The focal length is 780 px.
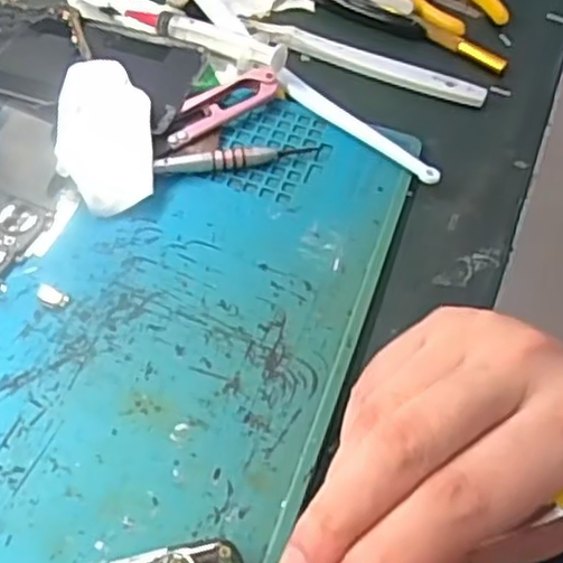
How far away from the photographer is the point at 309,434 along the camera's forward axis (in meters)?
0.283

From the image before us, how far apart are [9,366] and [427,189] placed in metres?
0.198

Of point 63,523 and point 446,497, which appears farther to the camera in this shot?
point 63,523

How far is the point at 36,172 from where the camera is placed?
1.097ft

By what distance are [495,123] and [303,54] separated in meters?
0.107

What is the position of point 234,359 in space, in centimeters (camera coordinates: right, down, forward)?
(-1.8, 2.9, 29.9)

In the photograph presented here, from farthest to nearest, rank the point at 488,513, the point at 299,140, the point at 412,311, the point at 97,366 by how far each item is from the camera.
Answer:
1. the point at 299,140
2. the point at 412,311
3. the point at 97,366
4. the point at 488,513

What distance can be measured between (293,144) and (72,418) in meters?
0.170

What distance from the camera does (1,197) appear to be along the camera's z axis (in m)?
0.329

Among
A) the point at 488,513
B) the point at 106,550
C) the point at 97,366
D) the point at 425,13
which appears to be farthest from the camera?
the point at 425,13

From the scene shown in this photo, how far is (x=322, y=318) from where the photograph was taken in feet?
1.030

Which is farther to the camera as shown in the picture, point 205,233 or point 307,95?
point 307,95

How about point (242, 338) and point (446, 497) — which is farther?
point (242, 338)

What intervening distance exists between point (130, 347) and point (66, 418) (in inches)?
1.42

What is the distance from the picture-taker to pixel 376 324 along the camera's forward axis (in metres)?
0.320

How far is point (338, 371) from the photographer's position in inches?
11.81

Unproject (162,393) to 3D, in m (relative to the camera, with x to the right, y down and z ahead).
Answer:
(-0.044, 0.040, 0.287)

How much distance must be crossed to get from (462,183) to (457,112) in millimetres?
54

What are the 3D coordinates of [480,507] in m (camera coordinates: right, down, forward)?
(0.051, 0.057, 0.215)

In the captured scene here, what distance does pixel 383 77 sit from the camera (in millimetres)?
414

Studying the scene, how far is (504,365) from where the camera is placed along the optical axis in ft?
0.774

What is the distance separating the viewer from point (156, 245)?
0.327m

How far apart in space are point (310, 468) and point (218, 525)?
0.037m
